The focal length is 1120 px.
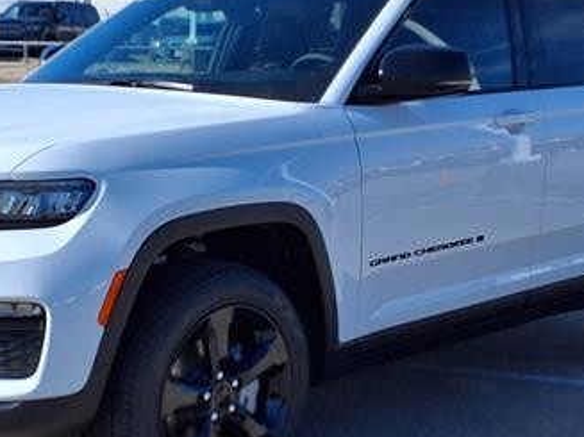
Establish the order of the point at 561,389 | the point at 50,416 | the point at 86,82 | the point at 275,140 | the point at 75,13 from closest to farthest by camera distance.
the point at 50,416
the point at 275,140
the point at 86,82
the point at 561,389
the point at 75,13

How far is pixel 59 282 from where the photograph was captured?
116 inches

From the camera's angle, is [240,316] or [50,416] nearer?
[50,416]

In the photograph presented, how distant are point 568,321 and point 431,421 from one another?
6.87 feet

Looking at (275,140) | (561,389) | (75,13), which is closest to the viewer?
(275,140)

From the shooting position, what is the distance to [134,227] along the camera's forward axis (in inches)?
122

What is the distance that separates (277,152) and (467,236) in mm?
1058

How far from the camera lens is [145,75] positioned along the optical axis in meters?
4.29

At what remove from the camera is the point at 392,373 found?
17.4ft

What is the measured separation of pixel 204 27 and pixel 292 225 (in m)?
1.23

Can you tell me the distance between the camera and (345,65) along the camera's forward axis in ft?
13.0

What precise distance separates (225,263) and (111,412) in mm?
622

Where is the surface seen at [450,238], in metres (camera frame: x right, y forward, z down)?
(0.59, 4.21, 0.07)

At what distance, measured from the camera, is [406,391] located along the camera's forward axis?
5050mm

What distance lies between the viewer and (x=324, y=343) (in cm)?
387

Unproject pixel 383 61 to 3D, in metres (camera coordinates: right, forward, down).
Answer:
(0.32, 3.94, -0.55)

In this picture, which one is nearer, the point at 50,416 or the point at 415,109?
the point at 50,416

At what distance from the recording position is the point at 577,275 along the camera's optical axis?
5003 millimetres

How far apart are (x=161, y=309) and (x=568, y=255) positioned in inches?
90.2

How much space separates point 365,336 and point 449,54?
3.35 feet

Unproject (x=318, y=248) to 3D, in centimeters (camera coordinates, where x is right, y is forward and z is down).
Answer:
(9, 369, 10)

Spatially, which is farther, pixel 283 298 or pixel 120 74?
pixel 120 74

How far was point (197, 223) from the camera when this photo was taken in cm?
331
